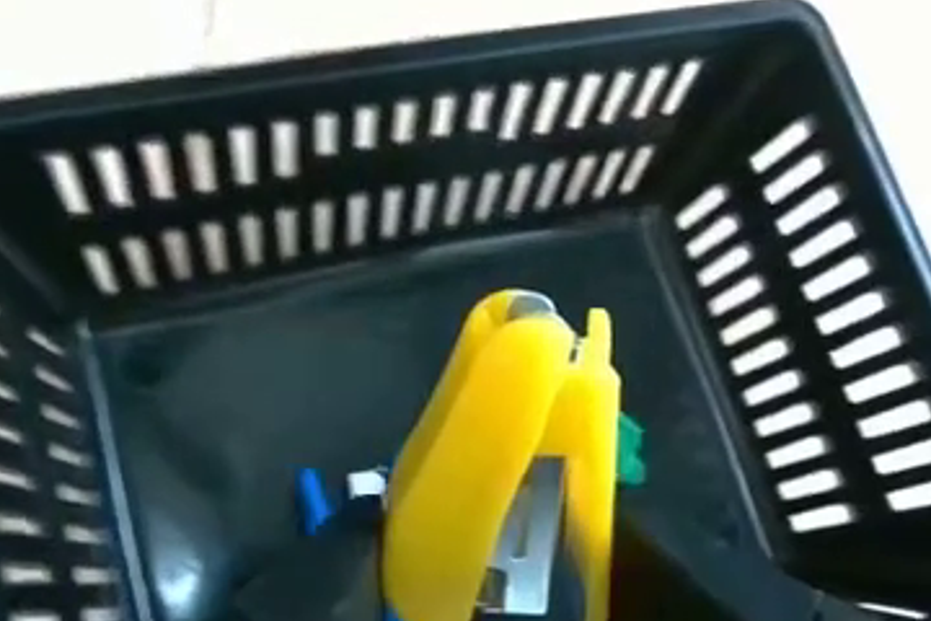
Operator: For the tool to point directly at the black basket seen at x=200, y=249, does it move up or down in the camera picture? Answer in JSON.
Robot: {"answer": "up"}
Operator: How far do the fingertips need to slide left or right to match up with the black basket (cm)? Answer in JSON. Use signs: + is right.
Robot: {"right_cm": -5}
